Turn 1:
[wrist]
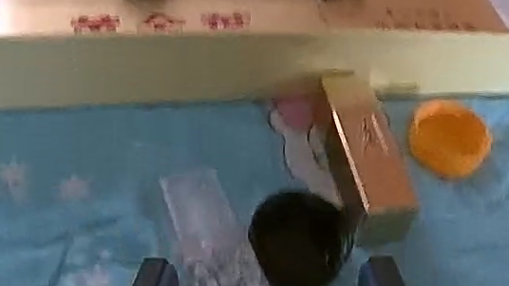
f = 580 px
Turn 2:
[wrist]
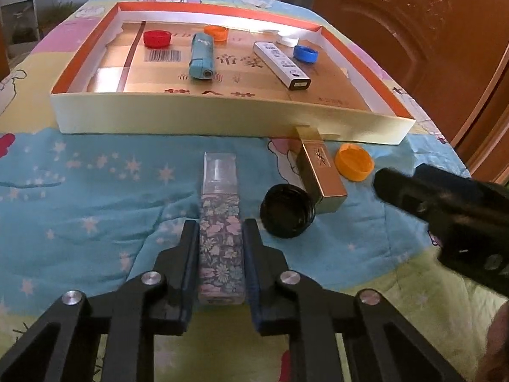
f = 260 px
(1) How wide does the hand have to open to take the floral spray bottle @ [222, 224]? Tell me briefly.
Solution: The real width of the floral spray bottle @ [222, 224] is roughly 0.02 m.
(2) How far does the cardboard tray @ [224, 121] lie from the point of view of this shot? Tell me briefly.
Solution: The cardboard tray @ [224, 121] lies at roughly 0.17 m from the camera.
